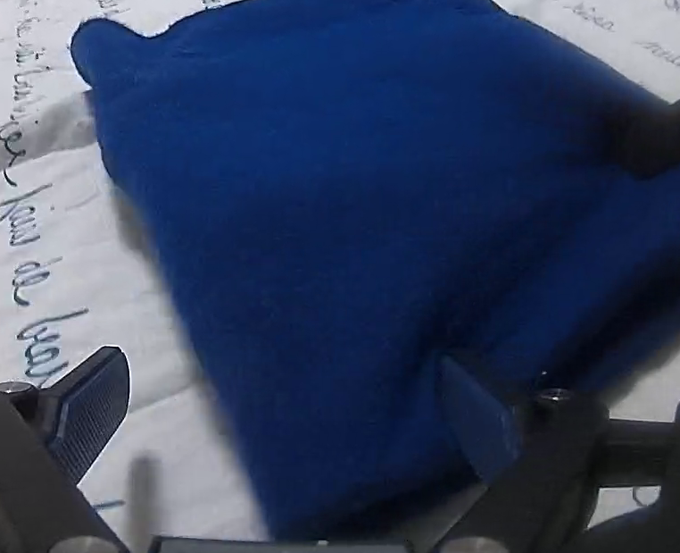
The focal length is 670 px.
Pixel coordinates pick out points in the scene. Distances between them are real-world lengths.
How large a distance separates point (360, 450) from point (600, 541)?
82 millimetres

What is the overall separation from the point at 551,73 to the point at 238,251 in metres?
0.140

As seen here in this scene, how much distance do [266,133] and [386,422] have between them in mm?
110

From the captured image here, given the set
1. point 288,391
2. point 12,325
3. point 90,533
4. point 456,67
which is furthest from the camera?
point 456,67

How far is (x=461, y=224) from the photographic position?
186 mm

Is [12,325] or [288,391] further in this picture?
[12,325]

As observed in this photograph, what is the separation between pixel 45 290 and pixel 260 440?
0.122 m

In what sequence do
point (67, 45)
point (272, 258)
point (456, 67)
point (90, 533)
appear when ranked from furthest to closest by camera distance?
point (67, 45), point (456, 67), point (272, 258), point (90, 533)

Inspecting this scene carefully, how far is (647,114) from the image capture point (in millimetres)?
206

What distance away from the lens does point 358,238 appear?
17.8cm

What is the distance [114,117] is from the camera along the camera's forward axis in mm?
239

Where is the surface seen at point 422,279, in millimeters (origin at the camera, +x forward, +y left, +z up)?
(171, -21, -1)

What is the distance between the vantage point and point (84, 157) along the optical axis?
0.931 feet

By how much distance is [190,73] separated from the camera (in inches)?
10.10

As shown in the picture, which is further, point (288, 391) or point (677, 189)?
point (677, 189)

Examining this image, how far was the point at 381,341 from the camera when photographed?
0.158 m

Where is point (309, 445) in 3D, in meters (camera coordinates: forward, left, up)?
(0.140, 0.006, -0.036)

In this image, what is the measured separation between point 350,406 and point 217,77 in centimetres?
16.1

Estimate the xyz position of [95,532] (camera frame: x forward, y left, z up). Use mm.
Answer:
(65, 25, -28)

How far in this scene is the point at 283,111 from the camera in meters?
0.228

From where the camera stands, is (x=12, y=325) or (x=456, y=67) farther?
(x=456, y=67)

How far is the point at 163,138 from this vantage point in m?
0.220

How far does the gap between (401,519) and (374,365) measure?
0.037 meters
